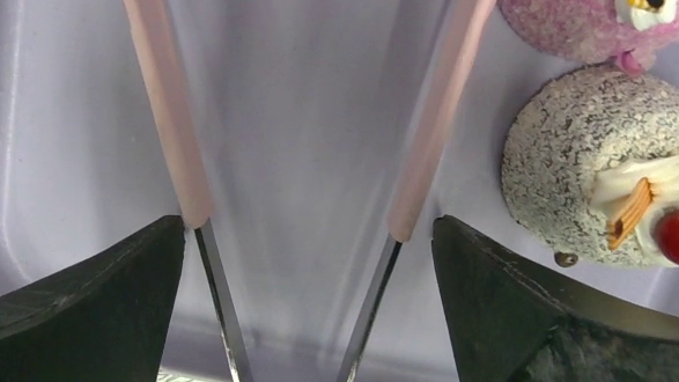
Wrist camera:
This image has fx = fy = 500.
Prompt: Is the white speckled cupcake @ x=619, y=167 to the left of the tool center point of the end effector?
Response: no

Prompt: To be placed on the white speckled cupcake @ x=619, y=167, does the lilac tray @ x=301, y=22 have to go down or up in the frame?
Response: down

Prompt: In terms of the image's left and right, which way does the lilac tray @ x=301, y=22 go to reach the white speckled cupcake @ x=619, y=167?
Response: right

